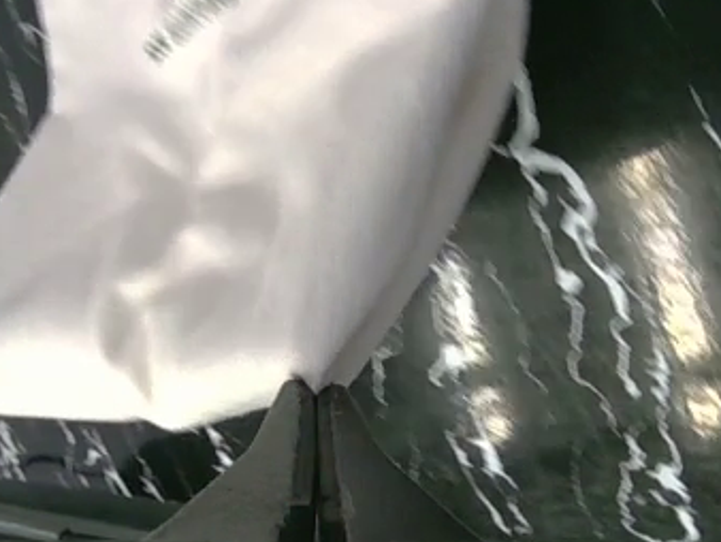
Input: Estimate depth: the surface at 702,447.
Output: Along the camera's viewing axis, the surface at 702,447 is 25.2 centimeters out.
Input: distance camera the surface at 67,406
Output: The depth of the surface at 67,406 is 20.9 centimeters.
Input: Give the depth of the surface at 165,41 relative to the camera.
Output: The camera sees the surface at 165,41 at a depth of 27.5 centimeters.
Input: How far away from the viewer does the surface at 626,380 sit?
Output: By my estimate, the surface at 626,380 is 26.0 centimeters from the camera.
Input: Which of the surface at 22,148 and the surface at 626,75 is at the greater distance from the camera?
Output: Ranking the surface at 22,148 and the surface at 626,75 by depth, the farther comes out as the surface at 22,148.
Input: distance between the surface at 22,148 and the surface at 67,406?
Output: The distance separating the surface at 22,148 and the surface at 67,406 is roughly 25.9 centimeters.
